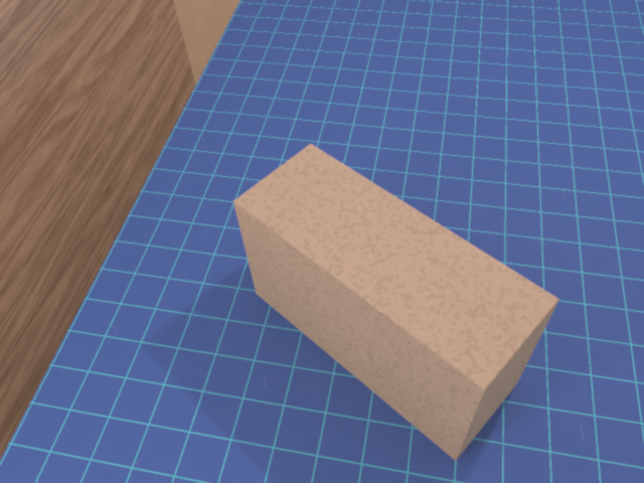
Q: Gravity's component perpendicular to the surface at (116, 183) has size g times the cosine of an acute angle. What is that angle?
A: 90°.
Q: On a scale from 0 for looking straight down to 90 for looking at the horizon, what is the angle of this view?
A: 38°.
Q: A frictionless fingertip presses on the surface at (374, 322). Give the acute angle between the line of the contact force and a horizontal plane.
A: 0°.
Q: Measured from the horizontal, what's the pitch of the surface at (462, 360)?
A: 0°.
